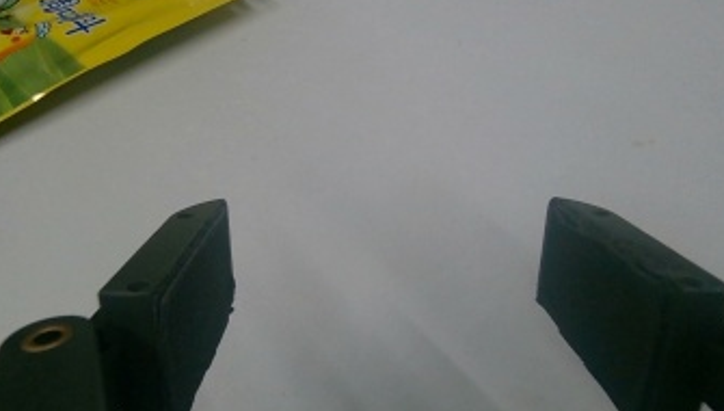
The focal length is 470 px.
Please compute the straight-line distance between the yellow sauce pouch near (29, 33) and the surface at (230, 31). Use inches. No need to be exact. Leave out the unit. 4
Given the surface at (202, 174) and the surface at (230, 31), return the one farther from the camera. surface at (230, 31)
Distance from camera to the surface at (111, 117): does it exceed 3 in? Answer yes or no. yes
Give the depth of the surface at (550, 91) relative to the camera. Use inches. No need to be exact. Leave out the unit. 8
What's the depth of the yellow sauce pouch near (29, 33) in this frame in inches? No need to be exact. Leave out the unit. 9
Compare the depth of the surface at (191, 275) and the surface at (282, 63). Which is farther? surface at (282, 63)
